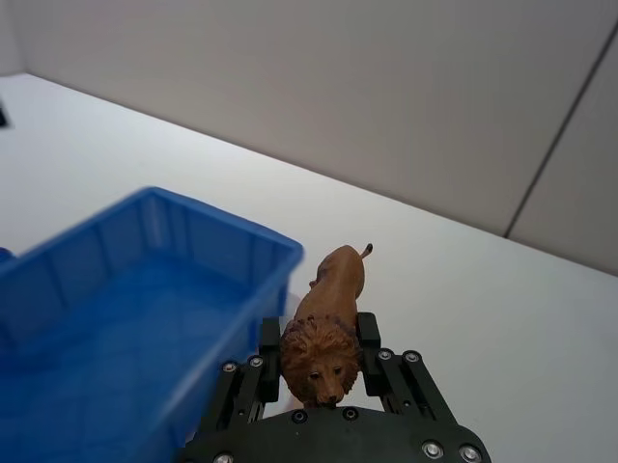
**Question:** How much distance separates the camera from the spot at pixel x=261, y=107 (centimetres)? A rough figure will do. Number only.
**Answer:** 59

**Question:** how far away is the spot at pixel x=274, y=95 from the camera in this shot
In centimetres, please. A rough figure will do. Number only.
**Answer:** 57

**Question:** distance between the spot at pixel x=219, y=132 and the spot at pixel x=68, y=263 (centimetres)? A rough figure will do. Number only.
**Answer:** 40

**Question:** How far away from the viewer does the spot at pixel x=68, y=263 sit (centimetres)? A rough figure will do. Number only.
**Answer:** 31

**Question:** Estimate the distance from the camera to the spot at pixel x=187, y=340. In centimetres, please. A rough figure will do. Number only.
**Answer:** 32

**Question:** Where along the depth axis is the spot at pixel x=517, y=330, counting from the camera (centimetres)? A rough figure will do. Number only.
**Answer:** 37

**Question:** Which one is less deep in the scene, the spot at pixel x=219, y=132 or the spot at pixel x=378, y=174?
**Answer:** spot at pixel x=378, y=174

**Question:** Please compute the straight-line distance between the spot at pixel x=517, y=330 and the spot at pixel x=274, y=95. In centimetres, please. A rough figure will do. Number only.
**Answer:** 44

